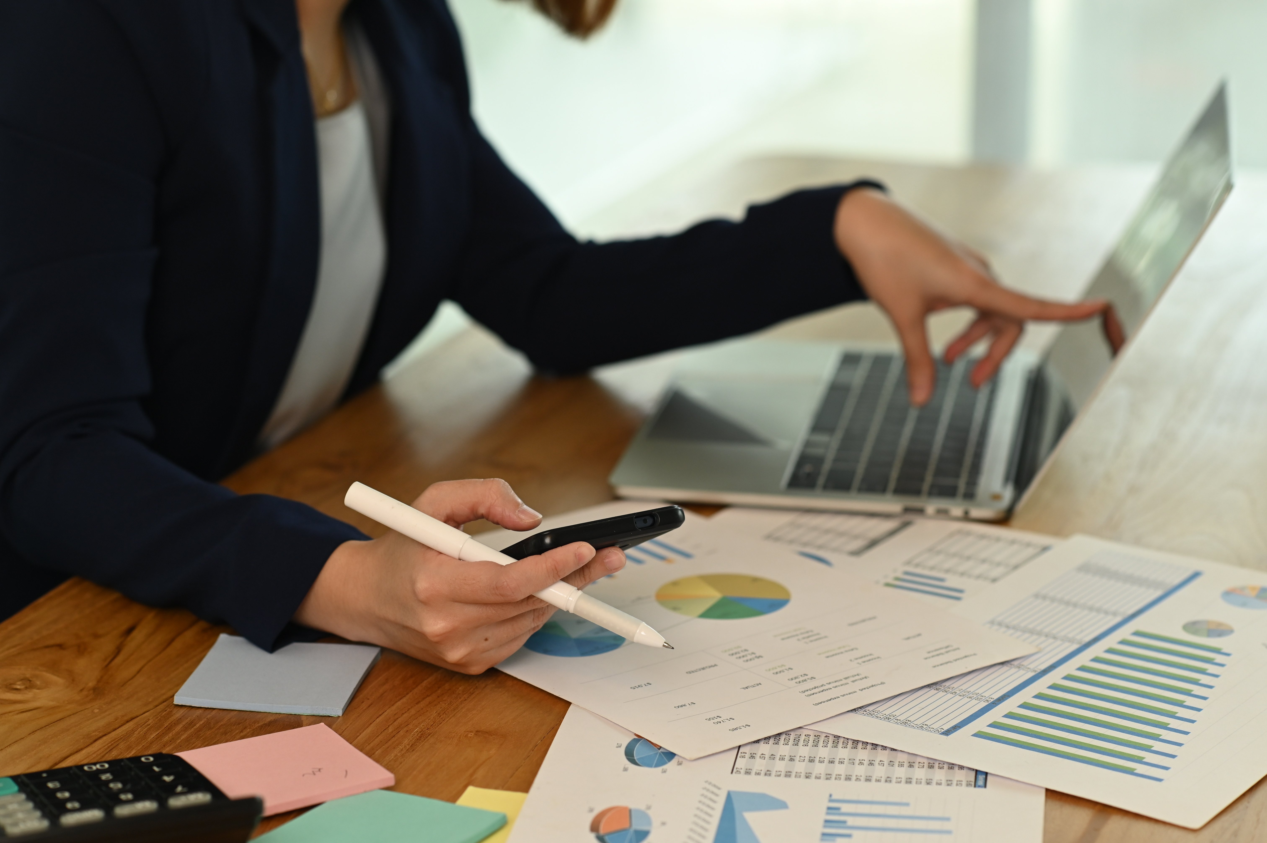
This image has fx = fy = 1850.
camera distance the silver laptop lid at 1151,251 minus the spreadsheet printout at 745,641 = 5 inches.
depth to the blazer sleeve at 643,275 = 42 inches.
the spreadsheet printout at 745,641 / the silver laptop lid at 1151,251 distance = 12 inches.
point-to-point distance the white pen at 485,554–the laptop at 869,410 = 13 inches.
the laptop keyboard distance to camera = 37 inches.
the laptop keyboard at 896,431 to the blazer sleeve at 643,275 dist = 7 inches.
